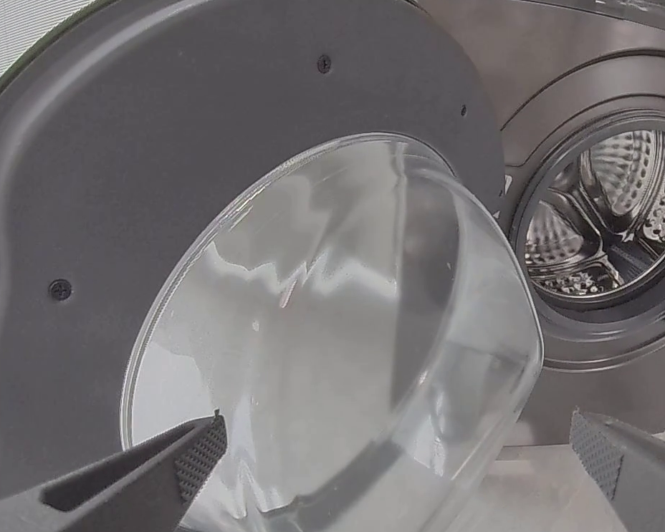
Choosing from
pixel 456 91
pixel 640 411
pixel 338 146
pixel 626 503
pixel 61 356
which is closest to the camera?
pixel 626 503

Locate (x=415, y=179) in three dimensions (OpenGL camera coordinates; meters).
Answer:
(0.048, 0.051, -0.210)

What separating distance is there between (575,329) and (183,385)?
0.51 m

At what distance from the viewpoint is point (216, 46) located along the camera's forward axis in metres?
0.11

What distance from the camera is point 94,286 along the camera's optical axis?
11.7 cm

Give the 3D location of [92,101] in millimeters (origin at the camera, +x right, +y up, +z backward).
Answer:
(-72, 46, -94)

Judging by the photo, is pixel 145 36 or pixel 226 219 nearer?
pixel 145 36

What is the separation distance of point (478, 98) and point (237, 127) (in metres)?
0.19

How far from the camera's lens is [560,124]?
329 mm

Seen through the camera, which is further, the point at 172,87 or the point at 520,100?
the point at 520,100

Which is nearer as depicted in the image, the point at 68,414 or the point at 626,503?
the point at 626,503

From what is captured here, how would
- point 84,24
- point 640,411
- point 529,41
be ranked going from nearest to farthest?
point 84,24 → point 529,41 → point 640,411

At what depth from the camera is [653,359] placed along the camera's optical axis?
0.46 metres

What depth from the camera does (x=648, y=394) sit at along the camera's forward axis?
502mm

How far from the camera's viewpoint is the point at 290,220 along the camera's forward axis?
0.545ft

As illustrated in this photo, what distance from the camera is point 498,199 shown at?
325 millimetres

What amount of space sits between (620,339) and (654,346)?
7.2 cm

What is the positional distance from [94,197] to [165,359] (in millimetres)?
71

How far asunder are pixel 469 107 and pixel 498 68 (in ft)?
0.43

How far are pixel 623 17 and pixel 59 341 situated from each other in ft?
1.56

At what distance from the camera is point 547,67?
295 mm

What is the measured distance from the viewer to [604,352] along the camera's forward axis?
471 mm

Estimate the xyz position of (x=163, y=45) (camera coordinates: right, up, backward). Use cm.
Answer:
(-5.5, 6.7, -10.1)
